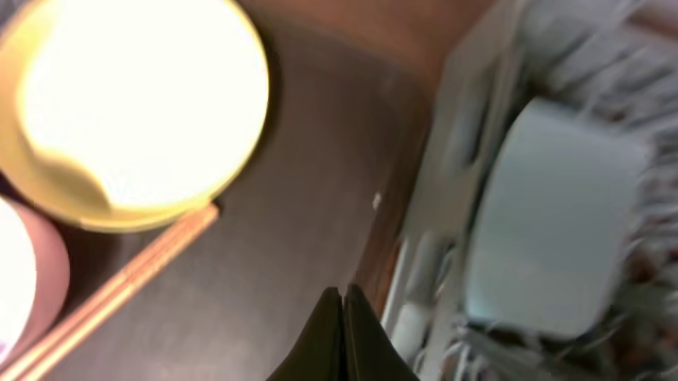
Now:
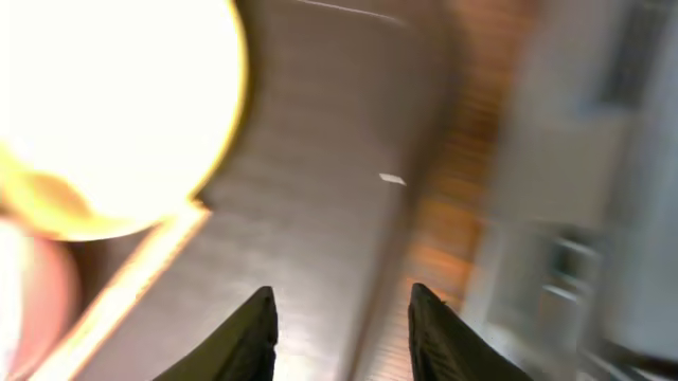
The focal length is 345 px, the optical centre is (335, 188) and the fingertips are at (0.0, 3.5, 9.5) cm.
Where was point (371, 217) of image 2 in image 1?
[357, 235]
